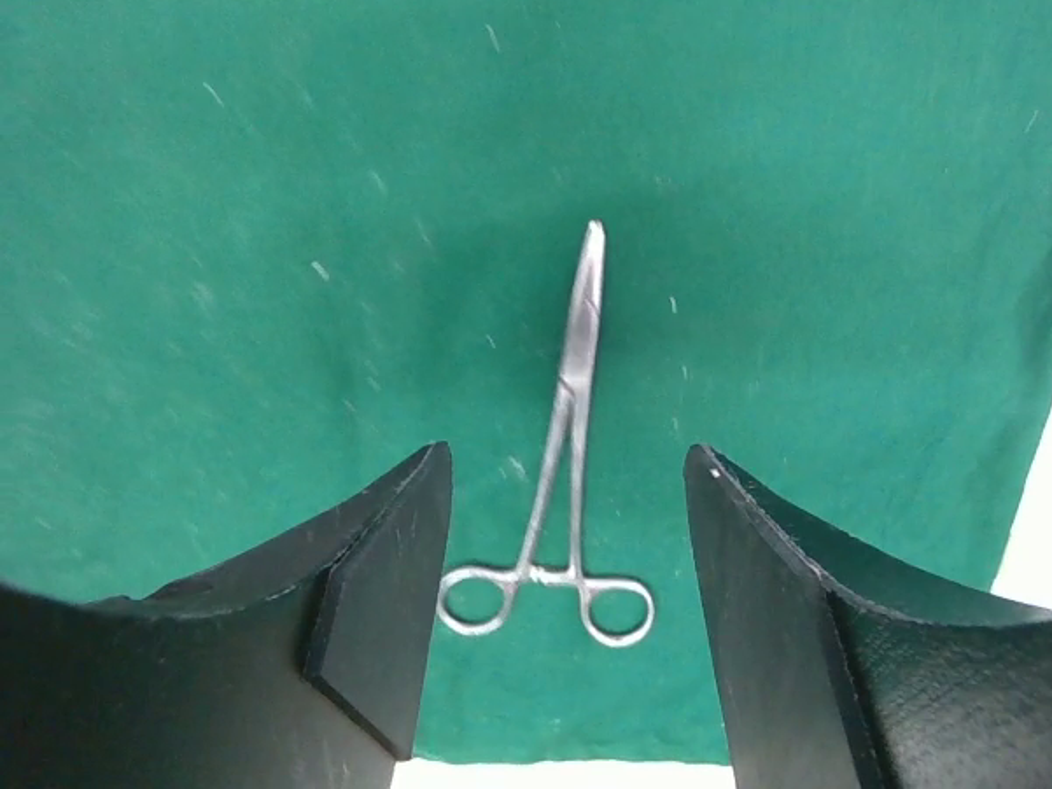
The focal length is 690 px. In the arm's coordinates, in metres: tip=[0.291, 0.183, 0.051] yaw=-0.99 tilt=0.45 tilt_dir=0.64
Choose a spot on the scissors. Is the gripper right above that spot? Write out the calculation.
Scissors: pixel (569, 420)
Spot straight below the gripper: (573, 387)
Gap right in the picture ≈ -0.002 m
Gap up in the picture ≈ -0.010 m
Picture right, in the arm's axes = (cos(yaw), sin(yaw)) = (cos(-0.99), sin(-0.99)) = (0.549, -0.836)
Picture up, in the arm's axes = (-sin(yaw), cos(yaw)) = (0.836, 0.549)
Move = gap right * picture right + gap up * picture up = -0.002 * (0.549, -0.836) + (-0.010) * (0.836, 0.549) = (-0.009, -0.004) m
Goal = tip + move = (0.291, 0.183) + (-0.009, -0.004) = (0.282, 0.179) m
Length of the move = sqrt((-0.009)^2 + (-0.004)^2) = 0.010 m
Lined up (within 0.02 m)? 0.010 < 0.02, so yes
